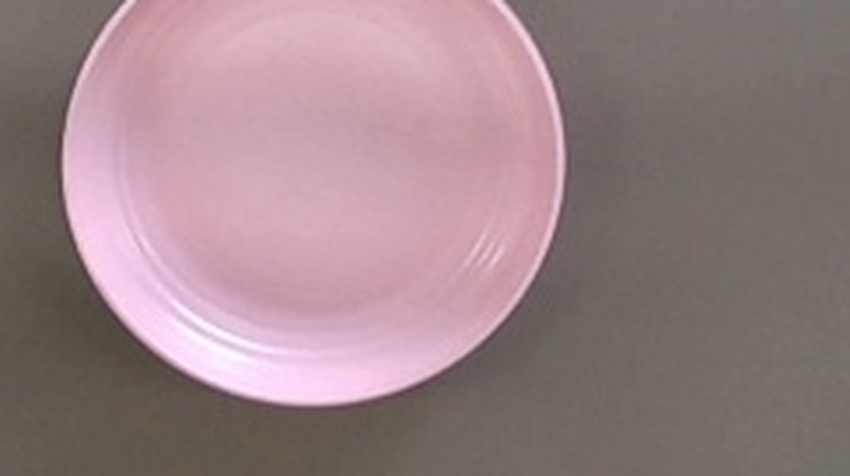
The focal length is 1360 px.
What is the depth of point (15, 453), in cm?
57.6
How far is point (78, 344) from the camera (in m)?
0.569
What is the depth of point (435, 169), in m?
0.559
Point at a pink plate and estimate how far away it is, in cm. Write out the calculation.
Pixel: (316, 120)
Endpoints: (64, 162), (561, 162)
Size in pixels = 561 - 64 = 497 px
Actual size ≈ 19.7 cm
Distance from the camera = focal length * actual size / size in pixels = 1360 * 19.7 / 497 = 53.9 cm
